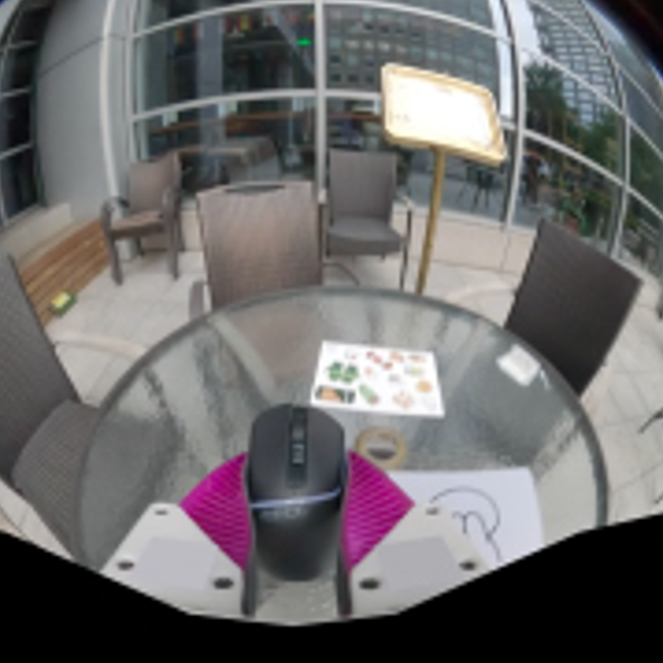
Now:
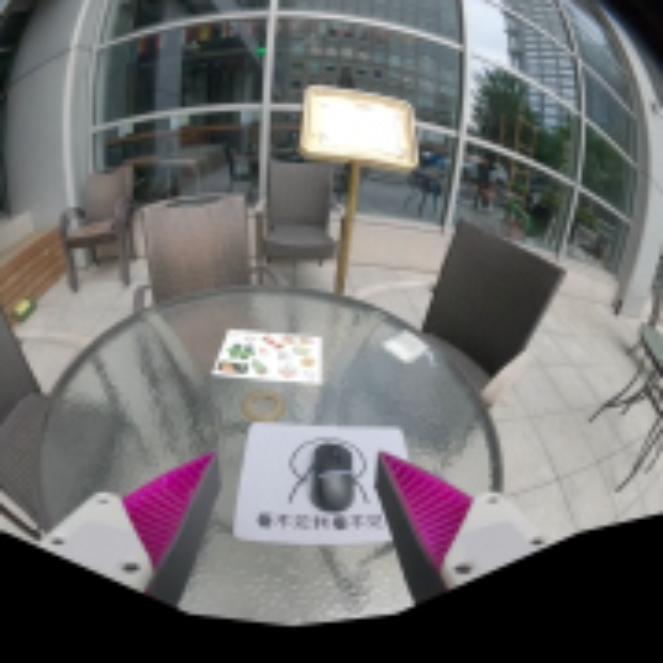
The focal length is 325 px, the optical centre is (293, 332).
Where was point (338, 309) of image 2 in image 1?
[442, 317]
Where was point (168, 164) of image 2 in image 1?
[216, 153]
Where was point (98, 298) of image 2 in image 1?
[144, 291]
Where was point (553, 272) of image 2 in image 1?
[632, 279]
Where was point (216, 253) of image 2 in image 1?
[281, 246]
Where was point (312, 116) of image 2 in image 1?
[393, 97]
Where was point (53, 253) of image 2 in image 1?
[94, 245]
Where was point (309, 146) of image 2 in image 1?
[393, 128]
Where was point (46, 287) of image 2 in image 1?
[87, 279]
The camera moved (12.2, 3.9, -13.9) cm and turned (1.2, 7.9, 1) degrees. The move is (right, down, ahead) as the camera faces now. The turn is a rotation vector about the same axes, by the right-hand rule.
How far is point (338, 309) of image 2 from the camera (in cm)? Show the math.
Same point in image 1: (442, 317)
Lens distortion: too large to triangulate
Estimated depth ~ 86.8 cm
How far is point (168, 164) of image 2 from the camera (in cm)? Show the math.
Same point in image 1: (216, 153)
Lens distortion: too large to triangulate
Estimated depth ~ 269.4 cm
